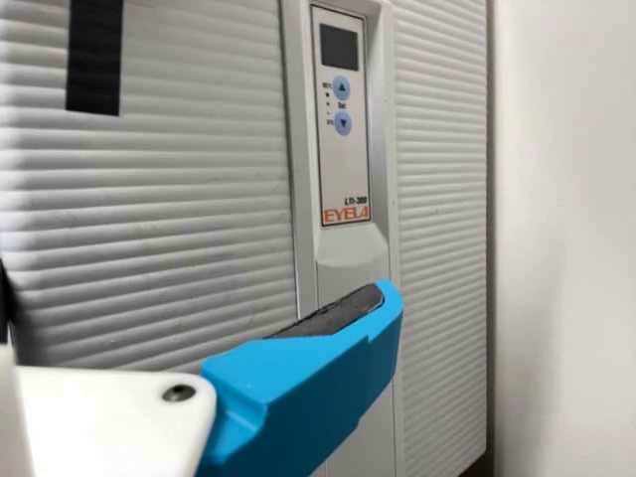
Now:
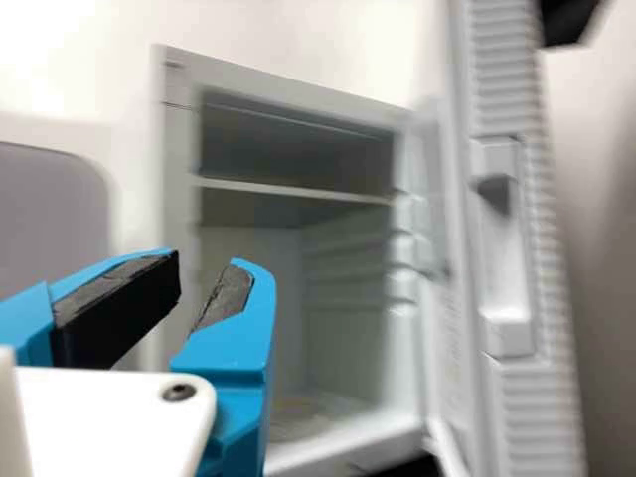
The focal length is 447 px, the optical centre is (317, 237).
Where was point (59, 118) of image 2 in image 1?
out of view
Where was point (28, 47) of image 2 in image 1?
out of view
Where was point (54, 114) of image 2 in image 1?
out of view
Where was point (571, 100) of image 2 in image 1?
out of view
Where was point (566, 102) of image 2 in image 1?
out of view
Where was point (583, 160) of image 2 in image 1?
out of view
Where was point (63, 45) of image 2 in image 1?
out of view
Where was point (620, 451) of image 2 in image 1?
out of view
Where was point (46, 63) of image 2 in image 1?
out of view
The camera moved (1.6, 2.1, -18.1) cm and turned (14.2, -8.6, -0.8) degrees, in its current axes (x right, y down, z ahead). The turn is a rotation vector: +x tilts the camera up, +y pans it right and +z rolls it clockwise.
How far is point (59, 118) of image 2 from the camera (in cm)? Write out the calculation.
In image 1: out of view, so can't triangulate
Estimated depth ≈ 43.3 cm
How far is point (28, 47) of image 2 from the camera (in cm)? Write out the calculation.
In image 1: out of view, so can't triangulate
Estimated depth ≈ 43.3 cm
